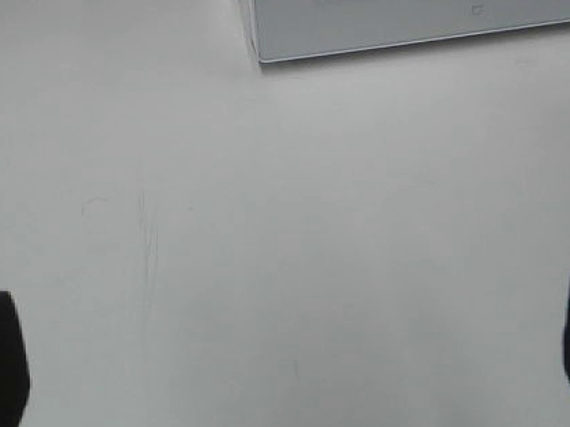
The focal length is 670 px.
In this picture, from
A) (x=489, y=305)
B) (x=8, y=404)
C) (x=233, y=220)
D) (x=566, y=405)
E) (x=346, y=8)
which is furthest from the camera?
(x=346, y=8)

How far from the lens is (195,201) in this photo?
0.460 meters

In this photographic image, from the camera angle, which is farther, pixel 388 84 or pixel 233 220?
pixel 388 84

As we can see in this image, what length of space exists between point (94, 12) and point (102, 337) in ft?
1.058

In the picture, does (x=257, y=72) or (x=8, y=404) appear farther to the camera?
(x=257, y=72)

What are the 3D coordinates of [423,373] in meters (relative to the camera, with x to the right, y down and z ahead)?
(0.077, 0.088, 0.380)

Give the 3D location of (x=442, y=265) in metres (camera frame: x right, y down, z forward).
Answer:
(0.098, 0.032, 0.420)

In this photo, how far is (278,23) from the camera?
0.487 metres

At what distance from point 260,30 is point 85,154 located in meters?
0.158

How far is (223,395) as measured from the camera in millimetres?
378

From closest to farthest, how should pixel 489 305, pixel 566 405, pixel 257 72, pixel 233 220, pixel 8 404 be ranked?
pixel 8 404, pixel 566 405, pixel 489 305, pixel 233 220, pixel 257 72

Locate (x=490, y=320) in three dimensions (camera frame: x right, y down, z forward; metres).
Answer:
(0.120, 0.062, 0.398)

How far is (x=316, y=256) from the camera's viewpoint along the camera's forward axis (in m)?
0.429

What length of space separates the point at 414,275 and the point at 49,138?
285mm

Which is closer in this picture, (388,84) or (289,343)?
(289,343)

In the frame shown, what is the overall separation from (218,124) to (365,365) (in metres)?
0.215

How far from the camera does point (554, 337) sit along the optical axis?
389 millimetres

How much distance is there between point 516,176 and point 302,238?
15.5 centimetres

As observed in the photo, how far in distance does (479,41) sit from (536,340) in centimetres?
26.6

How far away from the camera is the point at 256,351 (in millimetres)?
392

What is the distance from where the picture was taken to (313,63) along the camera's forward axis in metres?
0.540

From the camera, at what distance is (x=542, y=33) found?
54.9 cm

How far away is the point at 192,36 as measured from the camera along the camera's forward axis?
0.568 meters
